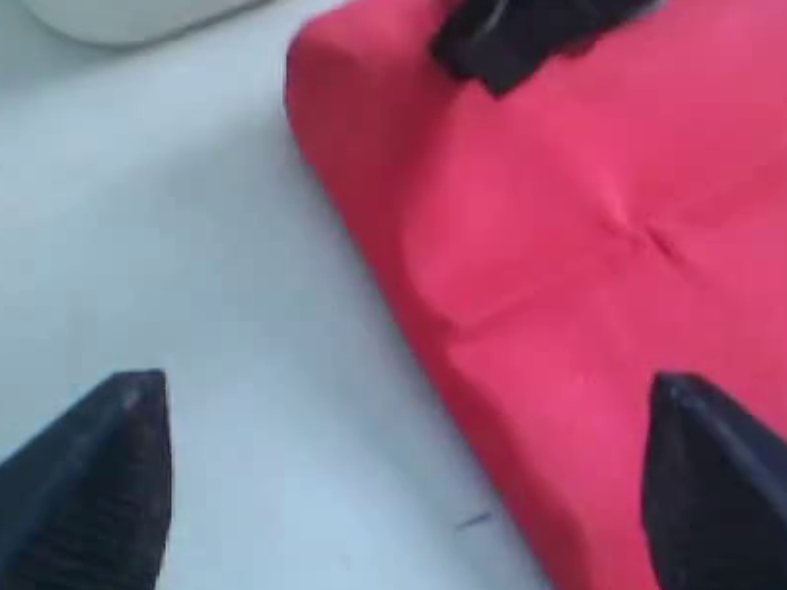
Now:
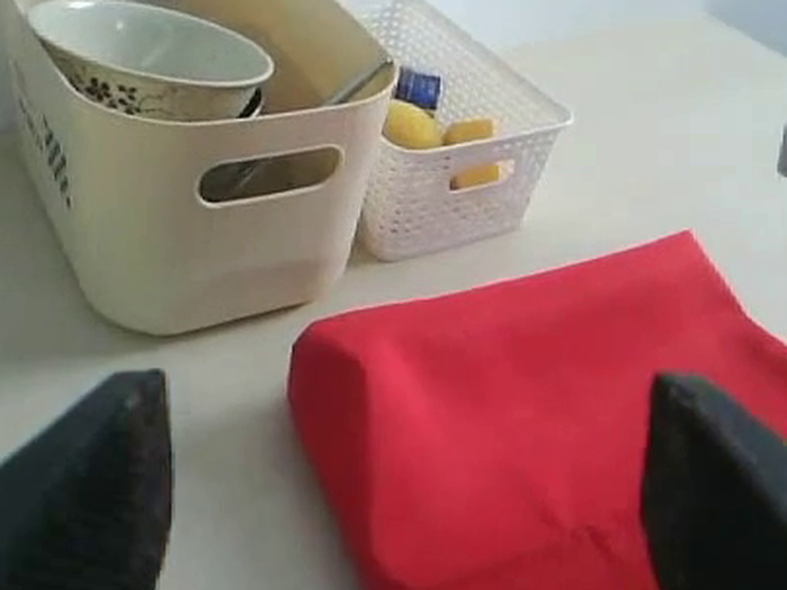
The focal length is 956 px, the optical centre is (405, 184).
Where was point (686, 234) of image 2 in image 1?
out of view
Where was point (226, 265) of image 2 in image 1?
out of view
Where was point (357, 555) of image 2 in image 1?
[390, 290]
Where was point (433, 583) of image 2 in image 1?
[480, 313]
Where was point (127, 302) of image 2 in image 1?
[72, 11]
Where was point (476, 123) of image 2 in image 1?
out of view
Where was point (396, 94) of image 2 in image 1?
out of view
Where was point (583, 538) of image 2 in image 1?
[650, 241]
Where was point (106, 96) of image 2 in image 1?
out of view
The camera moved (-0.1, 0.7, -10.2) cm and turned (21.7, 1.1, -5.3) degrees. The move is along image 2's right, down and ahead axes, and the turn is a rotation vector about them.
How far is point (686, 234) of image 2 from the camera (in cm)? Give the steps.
Same point in image 1: out of view, so can't triangulate
Depth by eye ≈ 63.8 cm
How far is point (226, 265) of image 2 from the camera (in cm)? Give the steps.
Same point in image 1: out of view, so can't triangulate
Depth by eye ≈ 49.8 cm
